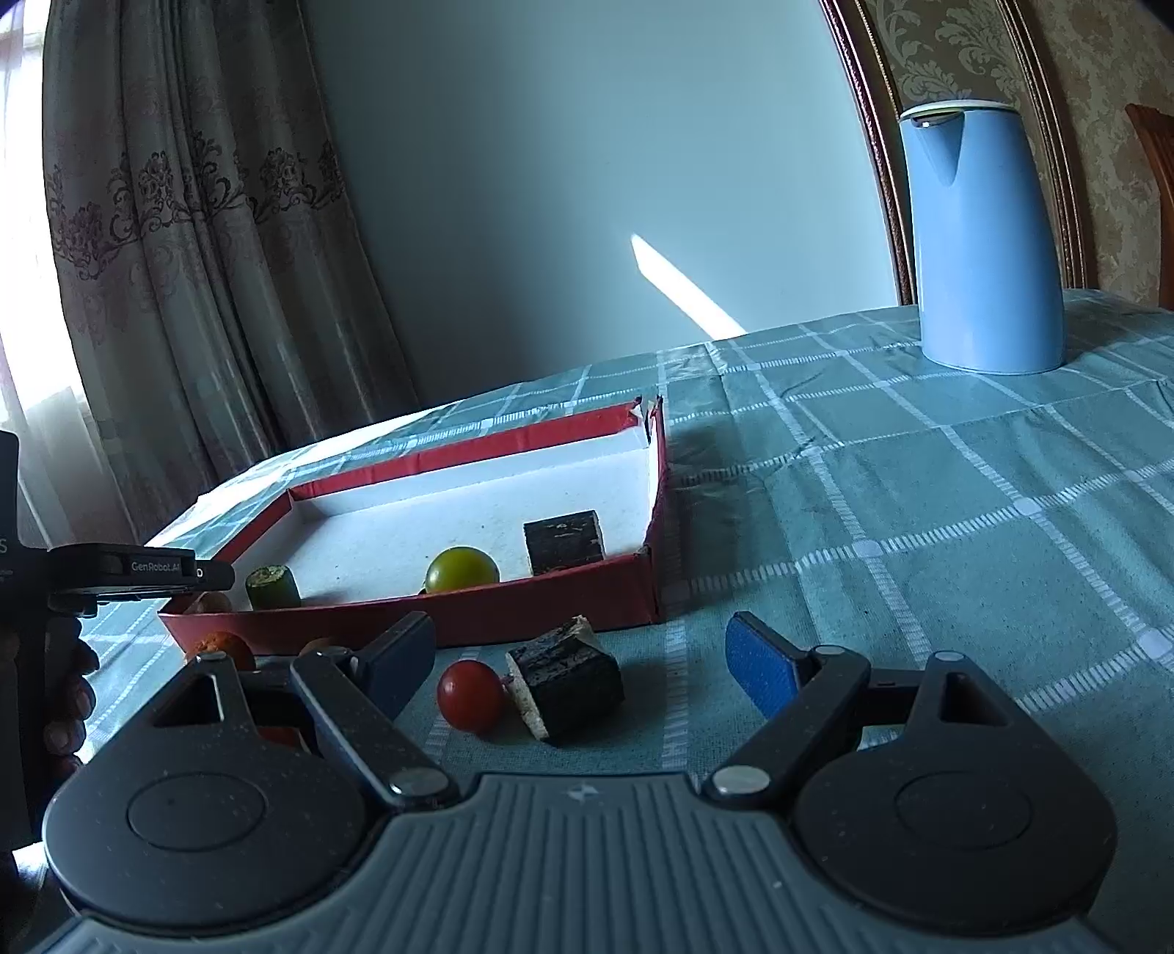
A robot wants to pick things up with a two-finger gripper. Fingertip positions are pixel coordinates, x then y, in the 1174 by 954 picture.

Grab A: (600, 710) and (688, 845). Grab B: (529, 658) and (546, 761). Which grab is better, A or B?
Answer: B

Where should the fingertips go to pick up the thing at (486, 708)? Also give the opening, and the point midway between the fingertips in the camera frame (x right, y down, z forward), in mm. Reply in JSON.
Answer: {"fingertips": [[423, 715], [647, 680]], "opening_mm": 83, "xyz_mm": [-18, 74, 179]}

